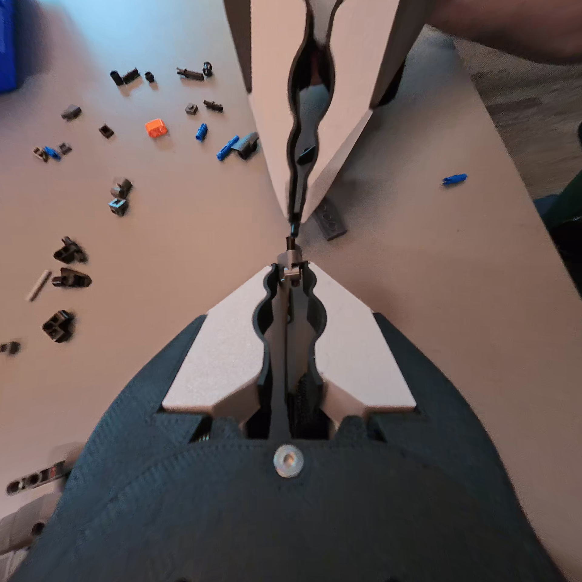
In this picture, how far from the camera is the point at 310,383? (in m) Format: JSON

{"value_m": 0.074}

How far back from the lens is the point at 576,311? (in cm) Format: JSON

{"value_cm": 15.3}

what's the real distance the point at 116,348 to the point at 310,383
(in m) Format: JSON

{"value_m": 0.150}

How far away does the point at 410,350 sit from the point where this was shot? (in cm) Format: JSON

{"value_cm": 7.9}

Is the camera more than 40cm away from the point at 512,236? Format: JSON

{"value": false}

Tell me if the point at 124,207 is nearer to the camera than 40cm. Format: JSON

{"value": true}

